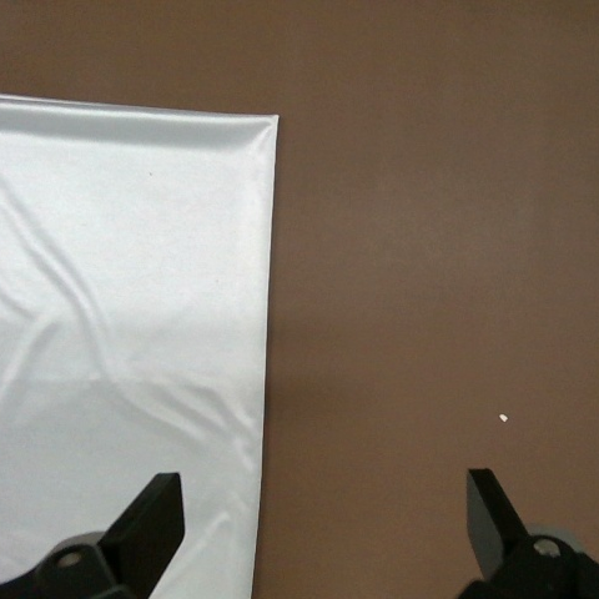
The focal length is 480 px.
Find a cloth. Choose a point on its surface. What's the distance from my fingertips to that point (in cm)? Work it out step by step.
Where the fingertips would meet: pixel (326, 477), depth ≈ 16.4 cm
Cloth: pixel (112, 224), depth ≈ 57.5 cm
Forward = object depth - fingertip depth = 57.5 - 16.4 = 41.1 cm
Right of the fingertips ≈ -28.3 cm
Down from the fingertips ≈ -15.3 cm
Distance = sqrt(forward^2 + right^2 + down^2) = sqrt(41.1^2 + (-28.3)^2 + (-15.3)^2) = 52.2 cm
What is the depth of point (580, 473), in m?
0.617
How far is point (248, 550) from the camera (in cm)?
60.4
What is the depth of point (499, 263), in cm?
59.6
